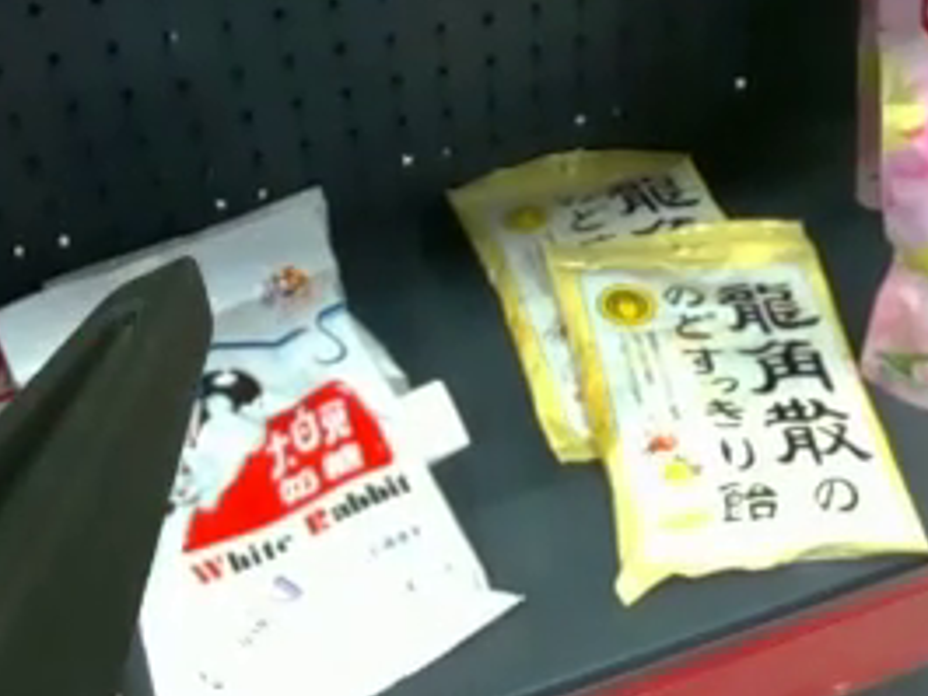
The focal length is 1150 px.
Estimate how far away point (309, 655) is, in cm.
41.8
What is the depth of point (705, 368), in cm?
50.3
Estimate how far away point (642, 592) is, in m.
0.450
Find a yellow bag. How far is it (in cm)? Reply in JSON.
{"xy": [733, 421], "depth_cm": 48.4}
